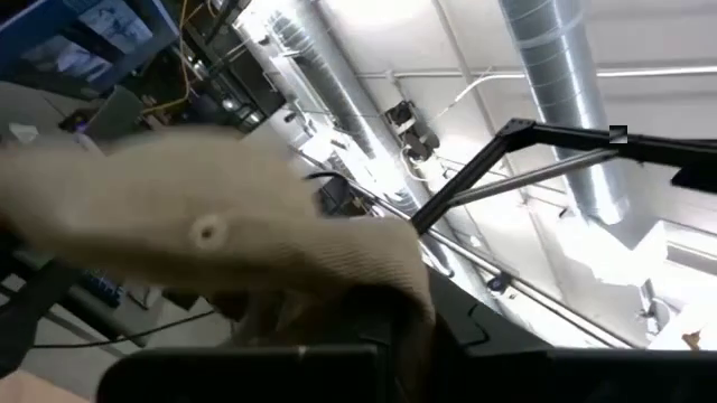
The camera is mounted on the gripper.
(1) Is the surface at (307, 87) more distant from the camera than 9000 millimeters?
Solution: no
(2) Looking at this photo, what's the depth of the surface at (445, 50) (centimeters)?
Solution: 315.9 centimeters
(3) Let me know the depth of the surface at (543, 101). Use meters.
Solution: 1.929 meters
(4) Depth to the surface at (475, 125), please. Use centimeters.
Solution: 355.1 centimeters
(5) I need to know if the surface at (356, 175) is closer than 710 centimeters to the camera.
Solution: yes
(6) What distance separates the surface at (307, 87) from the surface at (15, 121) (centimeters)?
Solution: 410.8 centimeters
